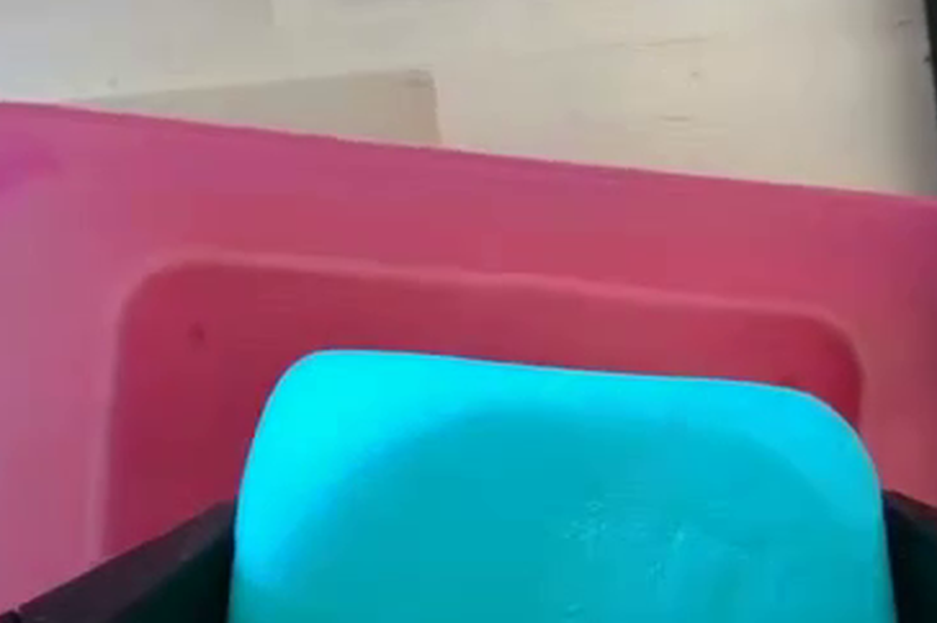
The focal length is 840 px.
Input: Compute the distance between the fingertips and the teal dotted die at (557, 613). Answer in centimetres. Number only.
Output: 2.8
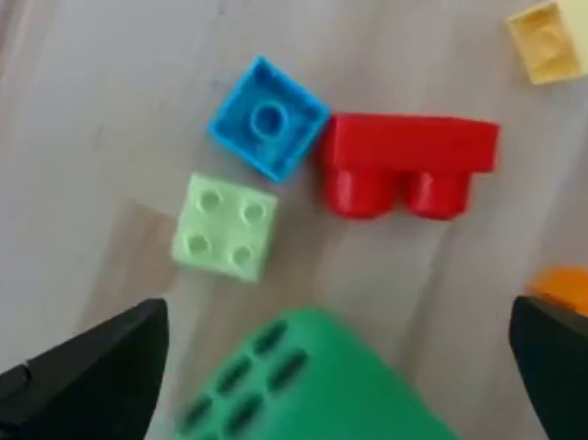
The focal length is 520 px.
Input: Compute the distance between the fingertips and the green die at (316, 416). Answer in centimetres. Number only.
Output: 4.9
